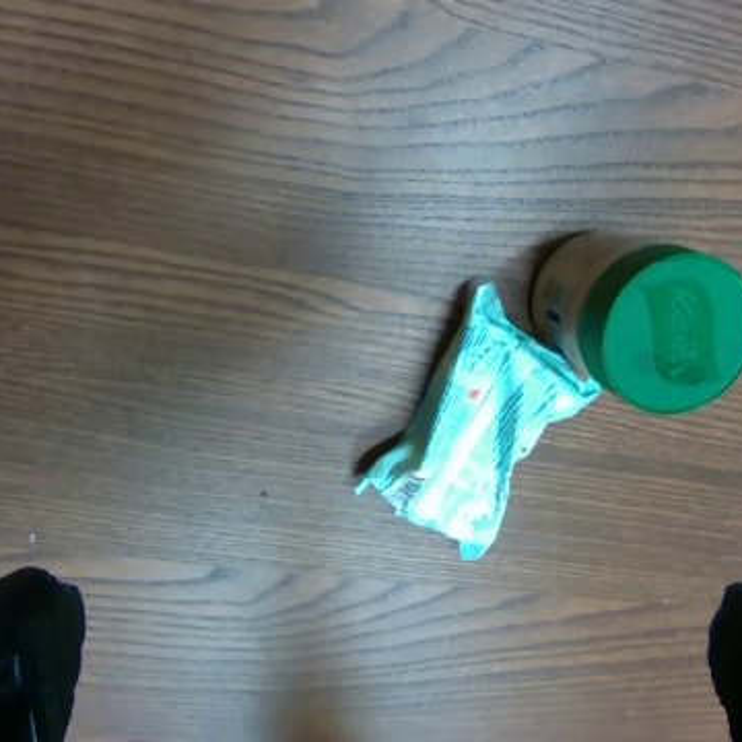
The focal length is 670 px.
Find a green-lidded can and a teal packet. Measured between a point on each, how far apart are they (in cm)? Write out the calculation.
Green-lidded can: at (646, 312), depth ≈ 25.4 cm
Teal packet: at (508, 388), depth ≈ 31.2 cm
Difference in the image plane ≈ 5.2 cm
Depth difference = 31.2 - 25.4 = 5.8 cm
Total distance = √(difference in the image plane² + depth difference²) = √(5.2² + 5.8²) = 7.8 cm
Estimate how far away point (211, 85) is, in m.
0.288
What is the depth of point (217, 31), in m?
0.282
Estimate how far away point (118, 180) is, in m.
0.294
